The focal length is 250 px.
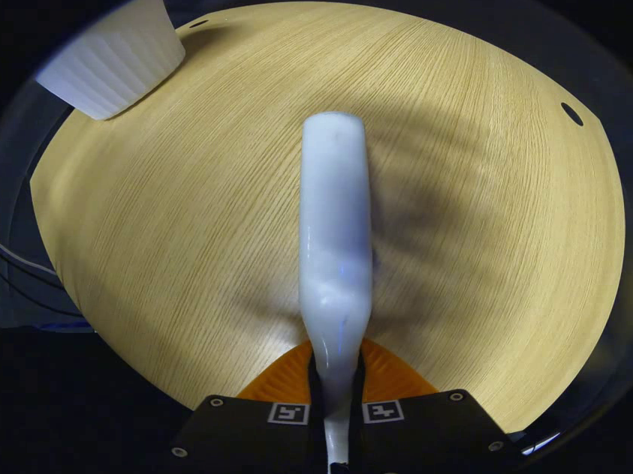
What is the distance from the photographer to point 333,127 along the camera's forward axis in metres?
0.132

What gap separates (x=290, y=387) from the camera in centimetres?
8.7

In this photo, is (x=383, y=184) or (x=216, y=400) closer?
(x=216, y=400)

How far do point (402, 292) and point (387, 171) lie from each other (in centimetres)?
9.5

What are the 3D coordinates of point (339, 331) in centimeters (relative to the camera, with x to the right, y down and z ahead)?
(1.0, 5.1, 10.7)

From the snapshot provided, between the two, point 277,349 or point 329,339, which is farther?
point 277,349

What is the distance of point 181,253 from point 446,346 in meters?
0.213

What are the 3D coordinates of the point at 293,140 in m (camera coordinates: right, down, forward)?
(-0.019, -0.085, 0.172)

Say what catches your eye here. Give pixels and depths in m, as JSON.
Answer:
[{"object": "table", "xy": [161, 208], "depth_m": 0.176}]

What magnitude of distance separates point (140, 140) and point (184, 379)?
0.279 metres

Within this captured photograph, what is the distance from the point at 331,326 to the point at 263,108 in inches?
7.85

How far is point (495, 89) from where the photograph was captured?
16.2cm

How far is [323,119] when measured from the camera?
13.4 centimetres

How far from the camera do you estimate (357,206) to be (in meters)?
0.121

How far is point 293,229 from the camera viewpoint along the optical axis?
16.1cm

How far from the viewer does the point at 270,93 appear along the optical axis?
18.3 centimetres

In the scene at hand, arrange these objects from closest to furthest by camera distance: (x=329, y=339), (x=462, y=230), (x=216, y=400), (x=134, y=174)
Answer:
1. (x=216, y=400)
2. (x=329, y=339)
3. (x=462, y=230)
4. (x=134, y=174)

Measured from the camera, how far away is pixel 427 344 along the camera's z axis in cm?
13.8
